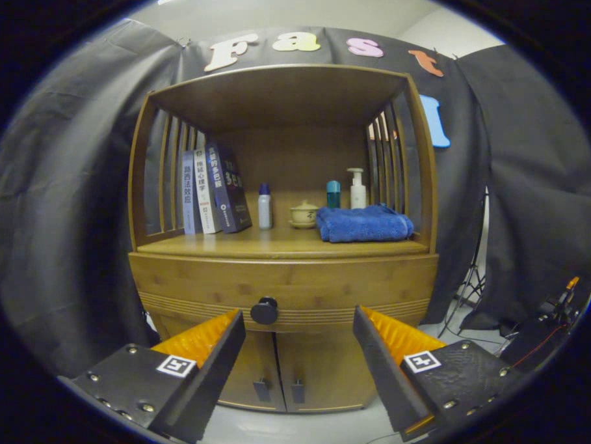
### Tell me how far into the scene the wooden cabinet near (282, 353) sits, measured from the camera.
31.0 centimetres.

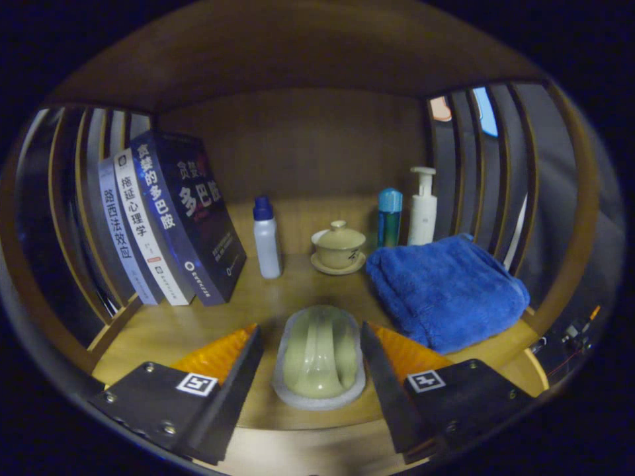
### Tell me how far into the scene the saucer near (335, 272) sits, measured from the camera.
30.8 centimetres.

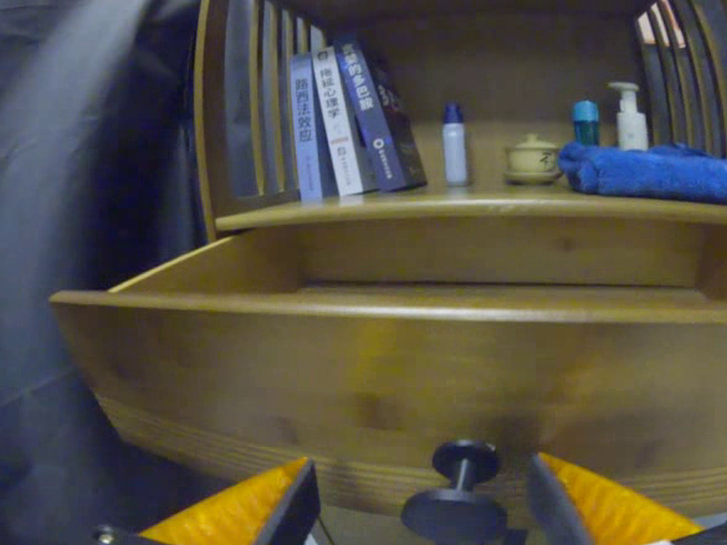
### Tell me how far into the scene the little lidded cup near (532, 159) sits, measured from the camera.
49.3 centimetres.

